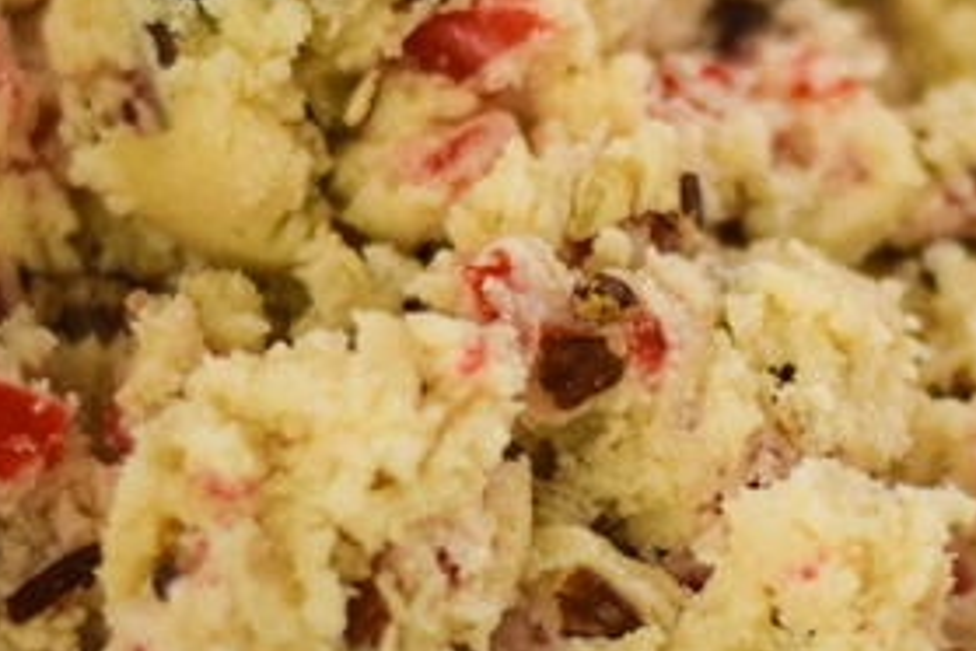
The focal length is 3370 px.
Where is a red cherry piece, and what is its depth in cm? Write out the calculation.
Pixel: (477, 36)
Edges: (407, 61), (543, 12)
Size in the image = √((543 - 407)² + (61 - 12)²) = 145 px
True size ≈ 1.6 cm
Depth = focal length × true size / size in the image = 3370 × 1.6 / 145 = 37.2 cm
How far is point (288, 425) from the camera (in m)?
0.33
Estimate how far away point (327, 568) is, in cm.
33.1
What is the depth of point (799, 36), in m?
0.39
